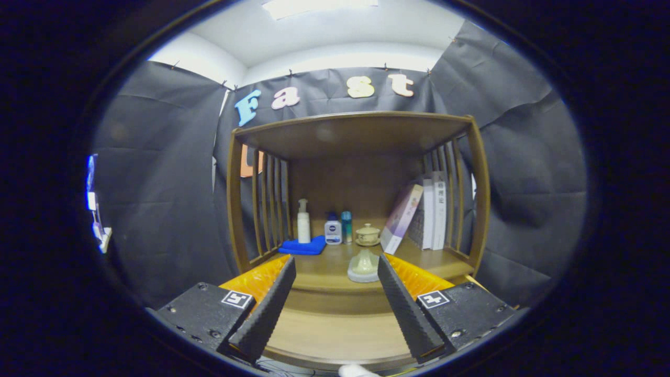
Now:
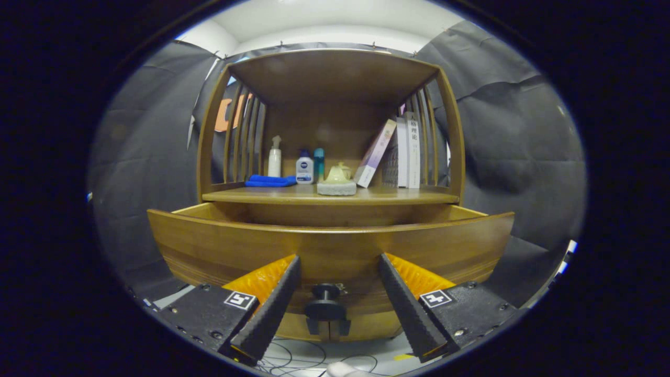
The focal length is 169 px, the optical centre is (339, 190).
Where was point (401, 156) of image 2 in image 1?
[427, 220]
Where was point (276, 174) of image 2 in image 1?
[306, 237]
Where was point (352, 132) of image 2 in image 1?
[378, 187]
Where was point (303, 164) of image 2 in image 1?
[332, 228]
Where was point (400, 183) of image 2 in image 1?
[425, 246]
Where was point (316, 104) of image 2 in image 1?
[339, 159]
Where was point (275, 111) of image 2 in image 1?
[297, 167]
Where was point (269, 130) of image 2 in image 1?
[294, 185]
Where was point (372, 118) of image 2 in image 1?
[398, 169]
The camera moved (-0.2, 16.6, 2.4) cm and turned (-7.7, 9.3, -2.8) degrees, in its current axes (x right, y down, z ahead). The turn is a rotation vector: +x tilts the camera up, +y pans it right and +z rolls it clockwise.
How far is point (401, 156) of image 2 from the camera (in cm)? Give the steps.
In image 1: (427, 220)
Lens distortion: too large to triangulate
Depth by eye ≈ 45.9 cm
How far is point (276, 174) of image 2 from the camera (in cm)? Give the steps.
In image 1: (306, 237)
Lens distortion: too large to triangulate
Depth by eye ≈ 55.9 cm
